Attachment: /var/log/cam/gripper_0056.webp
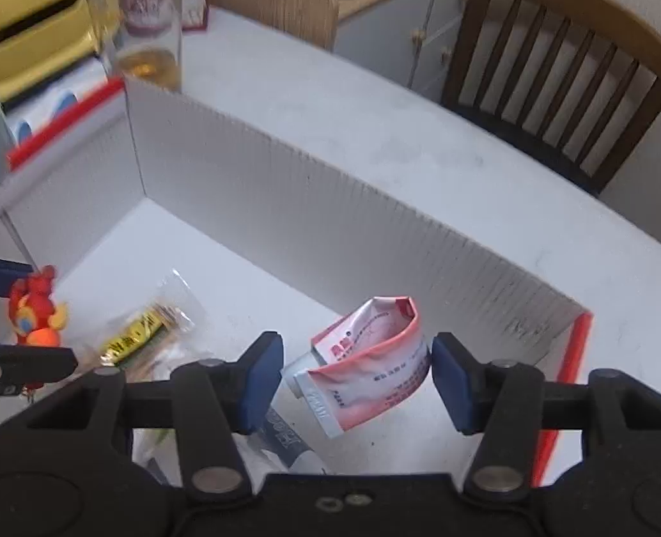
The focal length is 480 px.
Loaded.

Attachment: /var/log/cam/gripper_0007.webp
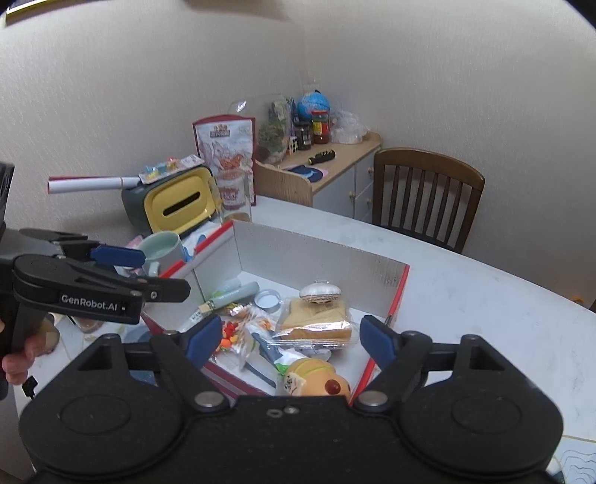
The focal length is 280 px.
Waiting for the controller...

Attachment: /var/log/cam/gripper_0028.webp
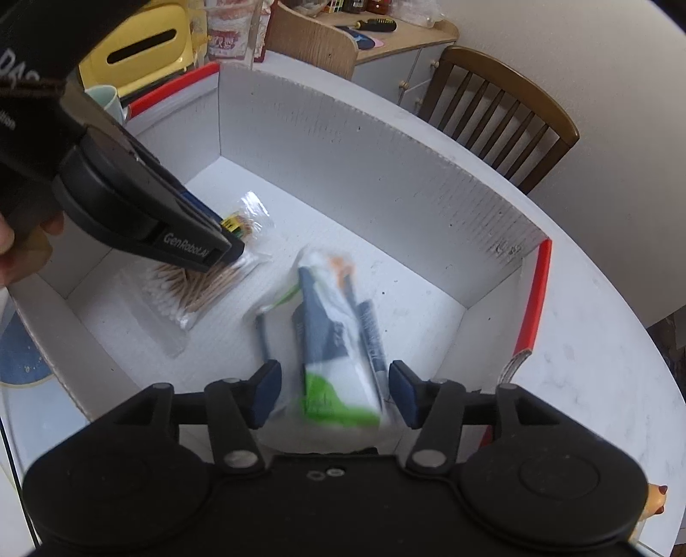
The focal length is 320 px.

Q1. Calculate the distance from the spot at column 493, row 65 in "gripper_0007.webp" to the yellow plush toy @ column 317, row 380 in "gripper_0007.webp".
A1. 1.120 m

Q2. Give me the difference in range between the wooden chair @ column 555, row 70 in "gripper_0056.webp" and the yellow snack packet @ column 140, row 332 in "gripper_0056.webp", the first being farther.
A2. 0.625 m

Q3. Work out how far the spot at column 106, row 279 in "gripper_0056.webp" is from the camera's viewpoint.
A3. 0.287 m

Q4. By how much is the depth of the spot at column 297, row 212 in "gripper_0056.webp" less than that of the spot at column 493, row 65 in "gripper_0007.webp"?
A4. 0.366 m

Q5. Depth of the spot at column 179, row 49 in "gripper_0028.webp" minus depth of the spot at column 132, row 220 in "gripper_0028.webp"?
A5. 0.225 m

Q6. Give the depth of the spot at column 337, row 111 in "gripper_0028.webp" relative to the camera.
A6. 0.189 m

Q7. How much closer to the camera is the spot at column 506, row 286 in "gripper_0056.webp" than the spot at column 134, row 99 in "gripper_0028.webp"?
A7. 0.100 m

